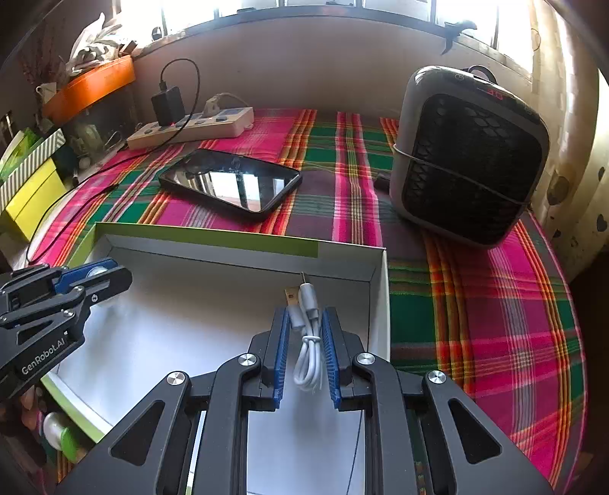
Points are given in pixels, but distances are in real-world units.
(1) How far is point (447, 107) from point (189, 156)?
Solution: Around 28.1 cm.
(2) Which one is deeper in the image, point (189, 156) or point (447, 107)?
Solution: I'd go with point (189, 156).
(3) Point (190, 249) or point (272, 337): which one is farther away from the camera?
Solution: The farther one is point (190, 249).
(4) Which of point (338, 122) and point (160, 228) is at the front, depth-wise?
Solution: Point (160, 228), by the look of it.
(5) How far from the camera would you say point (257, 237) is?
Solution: 13.5 cm.
